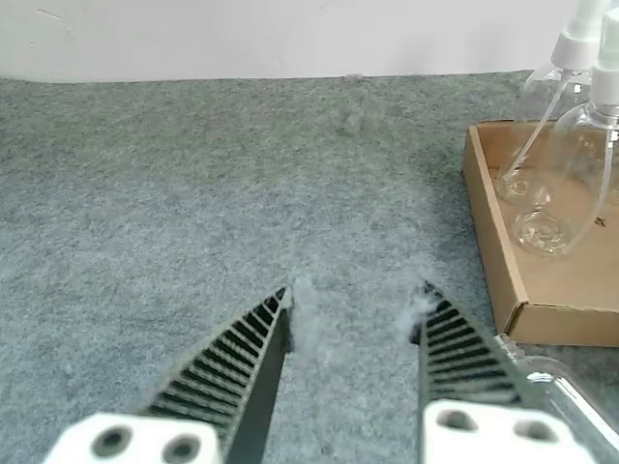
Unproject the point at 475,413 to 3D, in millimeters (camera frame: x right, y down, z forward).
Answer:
(30, 32, 78)

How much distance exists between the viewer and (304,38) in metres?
0.42

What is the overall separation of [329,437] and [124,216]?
0.739 ft

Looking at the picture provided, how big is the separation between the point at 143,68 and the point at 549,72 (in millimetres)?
394

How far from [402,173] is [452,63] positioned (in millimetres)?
156

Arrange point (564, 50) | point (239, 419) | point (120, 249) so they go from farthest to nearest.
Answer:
point (120, 249) → point (564, 50) → point (239, 419)

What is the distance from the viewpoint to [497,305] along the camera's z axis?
246mm

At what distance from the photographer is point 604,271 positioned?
0.27 m

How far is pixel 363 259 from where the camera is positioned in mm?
291

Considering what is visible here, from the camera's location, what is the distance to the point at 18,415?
242mm

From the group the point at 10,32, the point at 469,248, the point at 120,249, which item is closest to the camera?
the point at 469,248

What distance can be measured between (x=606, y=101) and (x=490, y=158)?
119 mm

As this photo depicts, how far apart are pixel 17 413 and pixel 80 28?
0.38 meters

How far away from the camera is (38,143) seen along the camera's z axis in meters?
0.41

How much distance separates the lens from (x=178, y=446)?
0.245ft

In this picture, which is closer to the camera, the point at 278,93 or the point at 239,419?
the point at 239,419

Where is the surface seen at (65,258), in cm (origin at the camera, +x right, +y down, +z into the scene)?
(-17.5, 1.9, 31.5)

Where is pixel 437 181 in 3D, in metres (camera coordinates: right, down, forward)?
(0.098, -0.039, 0.334)

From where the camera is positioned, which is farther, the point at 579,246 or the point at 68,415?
the point at 579,246

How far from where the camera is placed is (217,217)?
0.33 meters

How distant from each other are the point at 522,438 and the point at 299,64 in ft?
1.39

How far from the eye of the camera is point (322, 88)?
43.3 cm

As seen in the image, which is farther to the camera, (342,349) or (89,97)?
(89,97)
